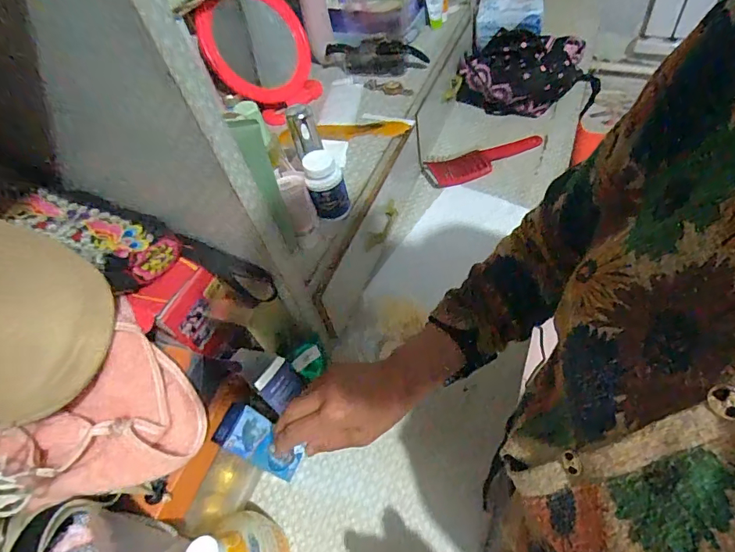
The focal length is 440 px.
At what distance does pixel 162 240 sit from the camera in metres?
0.475

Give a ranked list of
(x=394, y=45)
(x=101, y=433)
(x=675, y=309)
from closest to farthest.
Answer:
(x=675, y=309) → (x=101, y=433) → (x=394, y=45)

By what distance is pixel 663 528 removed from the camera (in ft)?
0.610

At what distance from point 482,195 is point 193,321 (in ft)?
1.813

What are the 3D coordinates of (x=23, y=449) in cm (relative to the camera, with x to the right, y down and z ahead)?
(-28.9, 14.7, 41.1)

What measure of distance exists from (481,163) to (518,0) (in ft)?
1.453

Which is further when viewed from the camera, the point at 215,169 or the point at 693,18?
the point at 693,18

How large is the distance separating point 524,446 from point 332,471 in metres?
0.338

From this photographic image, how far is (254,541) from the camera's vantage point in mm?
455

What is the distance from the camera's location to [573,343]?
0.875 ft

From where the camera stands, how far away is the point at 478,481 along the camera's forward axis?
518 mm

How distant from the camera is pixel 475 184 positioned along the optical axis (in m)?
0.837

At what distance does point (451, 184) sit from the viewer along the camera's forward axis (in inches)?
33.51

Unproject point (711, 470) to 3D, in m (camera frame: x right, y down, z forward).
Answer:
(0.142, 0.080, 0.169)

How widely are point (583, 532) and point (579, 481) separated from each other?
0.082 feet

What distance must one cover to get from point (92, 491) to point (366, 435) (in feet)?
0.763

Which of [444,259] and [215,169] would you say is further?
[444,259]

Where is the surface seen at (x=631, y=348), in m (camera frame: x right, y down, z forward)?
(0.139, 0.038, 0.220)

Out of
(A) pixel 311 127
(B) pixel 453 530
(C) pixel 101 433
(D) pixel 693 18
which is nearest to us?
(C) pixel 101 433

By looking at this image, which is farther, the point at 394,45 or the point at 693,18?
the point at 693,18

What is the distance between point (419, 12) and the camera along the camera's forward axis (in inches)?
33.51

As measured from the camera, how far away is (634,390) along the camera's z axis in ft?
0.697

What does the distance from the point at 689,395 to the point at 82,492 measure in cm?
45.2
